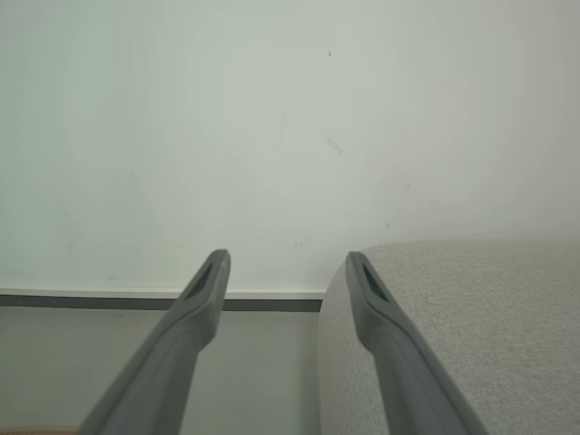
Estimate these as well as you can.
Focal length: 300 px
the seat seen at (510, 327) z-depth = 251 mm.
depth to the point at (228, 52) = 547 mm.
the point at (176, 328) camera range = 73 mm.
